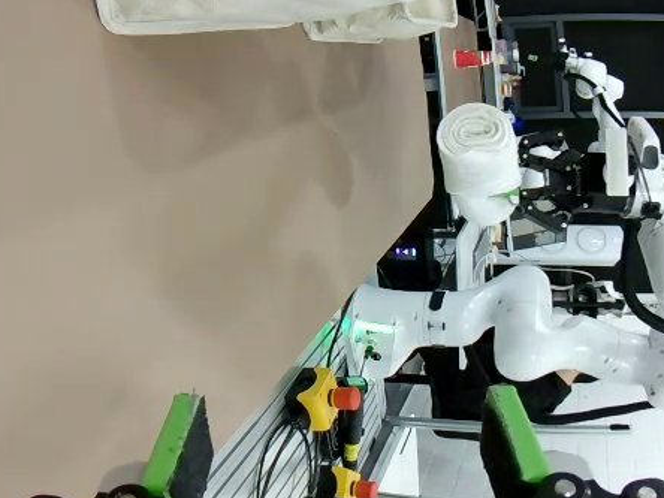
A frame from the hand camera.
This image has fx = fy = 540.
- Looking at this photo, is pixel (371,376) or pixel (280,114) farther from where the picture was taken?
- Pixel (371,376) lies farther out.
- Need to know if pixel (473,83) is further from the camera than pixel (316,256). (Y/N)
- Y
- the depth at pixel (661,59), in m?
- The camera is 3.455 m from pixel (661,59).
